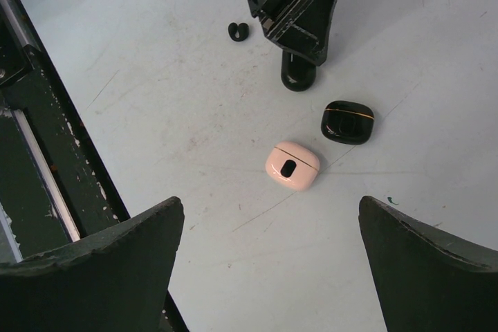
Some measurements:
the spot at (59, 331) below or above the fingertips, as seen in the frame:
below
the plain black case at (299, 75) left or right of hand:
right
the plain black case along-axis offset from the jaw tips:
8 inches
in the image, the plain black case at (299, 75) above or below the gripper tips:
above
